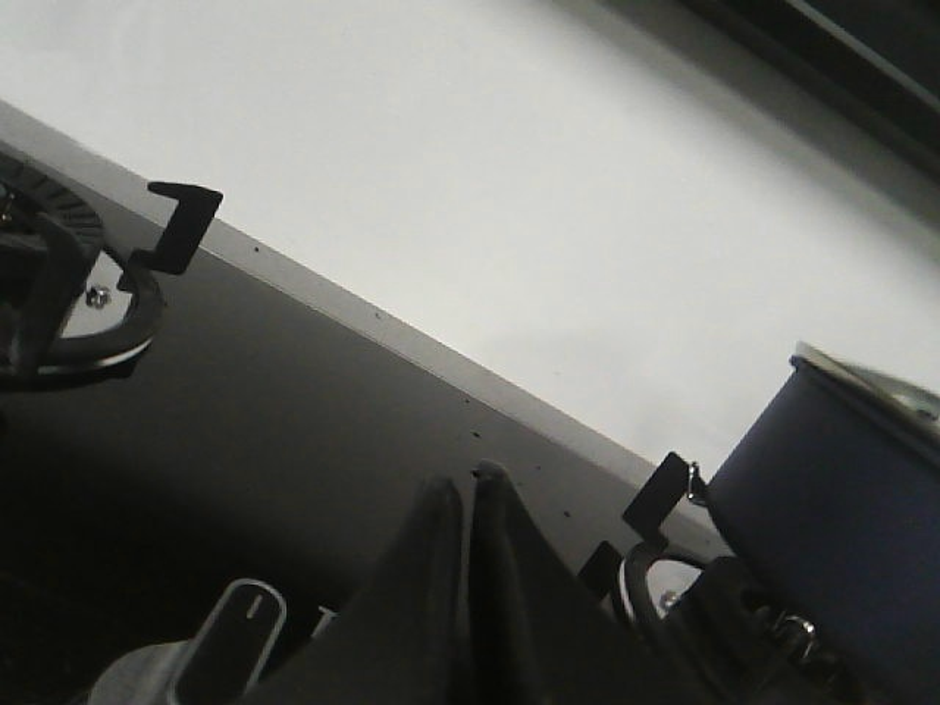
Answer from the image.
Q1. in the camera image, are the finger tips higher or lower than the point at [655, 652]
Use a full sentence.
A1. In the camera image, the finger tips appear higher than the point at [655, 652].

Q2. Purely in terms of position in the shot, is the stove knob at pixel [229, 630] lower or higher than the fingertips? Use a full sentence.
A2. The stove knob at pixel [229, 630] is lower in the shot.

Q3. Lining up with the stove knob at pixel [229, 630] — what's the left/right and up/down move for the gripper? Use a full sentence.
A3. For a straight-on approach to the stove knob at pixel [229, 630], shift the end effector 4.0 centimetres left and 1.8 centimetres down.

